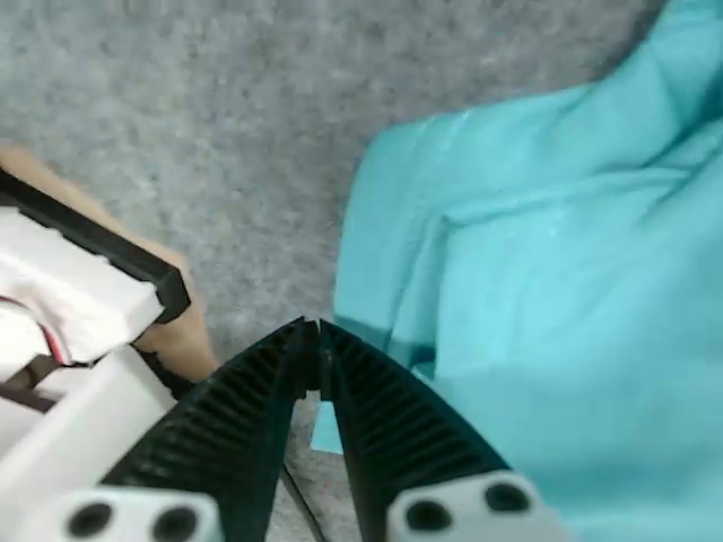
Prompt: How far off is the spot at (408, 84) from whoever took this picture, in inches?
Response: 3.6in

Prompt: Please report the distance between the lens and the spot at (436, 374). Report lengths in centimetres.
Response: 12.4cm

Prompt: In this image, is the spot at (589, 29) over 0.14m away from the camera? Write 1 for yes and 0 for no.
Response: 0

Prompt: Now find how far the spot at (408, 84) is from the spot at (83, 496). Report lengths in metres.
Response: 0.085m

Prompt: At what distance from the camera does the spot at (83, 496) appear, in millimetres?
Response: 75mm

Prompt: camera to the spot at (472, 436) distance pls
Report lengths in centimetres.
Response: 9.1cm

